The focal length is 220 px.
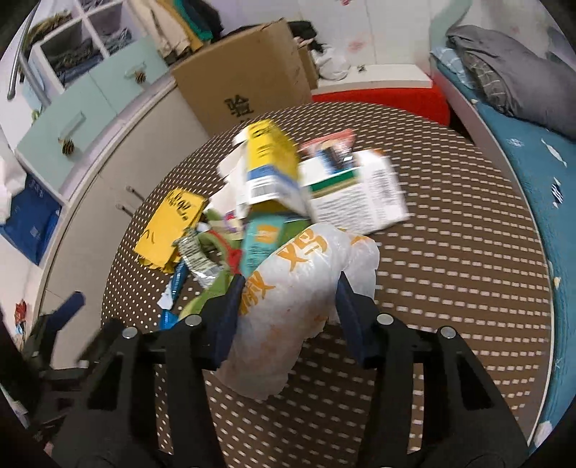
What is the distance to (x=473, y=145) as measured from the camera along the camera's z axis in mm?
193

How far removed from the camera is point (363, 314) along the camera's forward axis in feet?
0.26

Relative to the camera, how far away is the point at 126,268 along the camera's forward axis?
264mm

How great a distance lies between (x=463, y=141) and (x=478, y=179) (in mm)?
65

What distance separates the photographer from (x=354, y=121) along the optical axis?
276mm

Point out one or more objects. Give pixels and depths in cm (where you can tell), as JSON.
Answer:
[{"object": "crumpled white plastic bag", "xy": [306, 288], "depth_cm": 10.6}, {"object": "cardboard box", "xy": [245, 72], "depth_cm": 66.7}, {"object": "dotted brown counter", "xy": [450, 288], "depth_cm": 13.5}, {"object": "teal sheet", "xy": [540, 180]}, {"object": "white box", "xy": [360, 194], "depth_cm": 16.8}, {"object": "teal carton", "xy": [261, 241], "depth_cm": 19.2}]

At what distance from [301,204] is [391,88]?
1.14m

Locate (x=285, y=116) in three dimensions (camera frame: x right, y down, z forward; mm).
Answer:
(-6, -173, 335)

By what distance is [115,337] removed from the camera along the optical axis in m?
0.11

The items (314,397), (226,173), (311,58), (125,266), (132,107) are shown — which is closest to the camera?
(314,397)

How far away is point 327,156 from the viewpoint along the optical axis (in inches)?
8.78

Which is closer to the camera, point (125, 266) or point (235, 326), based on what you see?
point (235, 326)

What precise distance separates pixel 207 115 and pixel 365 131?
844mm

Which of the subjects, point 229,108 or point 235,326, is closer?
point 235,326

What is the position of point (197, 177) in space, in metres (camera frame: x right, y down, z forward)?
(-0.142, -0.069, 0.318)

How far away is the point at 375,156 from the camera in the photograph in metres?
0.17

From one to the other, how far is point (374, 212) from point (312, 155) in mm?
101

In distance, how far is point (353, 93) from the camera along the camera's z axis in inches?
39.28
